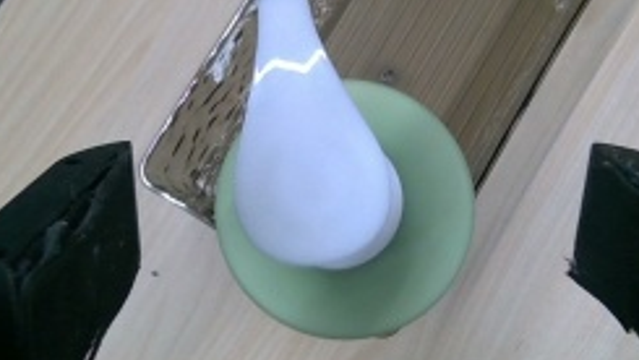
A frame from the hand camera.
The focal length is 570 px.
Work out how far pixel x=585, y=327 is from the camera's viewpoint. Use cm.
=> About 33.6 cm from the camera.
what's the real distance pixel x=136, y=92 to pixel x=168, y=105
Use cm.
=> roughly 2.5 cm
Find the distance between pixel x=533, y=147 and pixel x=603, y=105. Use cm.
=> Roughly 4.9 cm in a straight line.
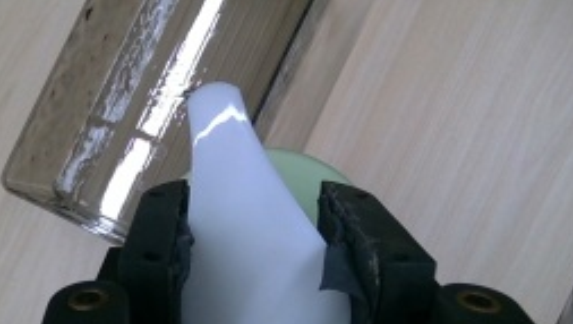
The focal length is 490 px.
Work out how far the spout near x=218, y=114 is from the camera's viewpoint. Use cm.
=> About 13.7 cm from the camera.
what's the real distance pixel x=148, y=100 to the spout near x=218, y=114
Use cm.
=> roughly 29.9 cm
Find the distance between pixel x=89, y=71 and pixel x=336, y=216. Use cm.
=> Roughly 34.1 cm in a straight line.
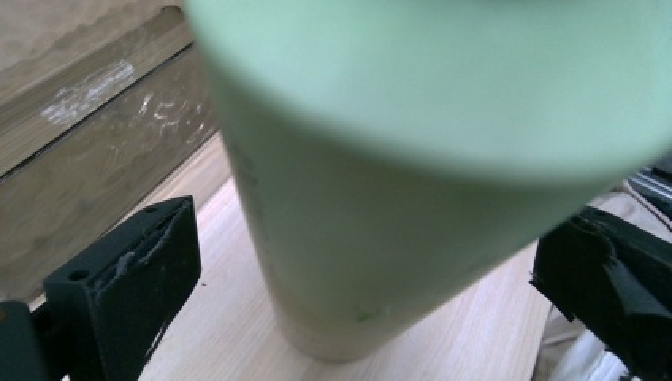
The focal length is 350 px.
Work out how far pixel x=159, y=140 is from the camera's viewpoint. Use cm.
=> About 25.6 cm from the camera.
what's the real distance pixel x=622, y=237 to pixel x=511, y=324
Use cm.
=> roughly 16.0 cm
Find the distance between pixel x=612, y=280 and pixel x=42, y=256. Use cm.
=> Roughly 24.8 cm in a straight line.
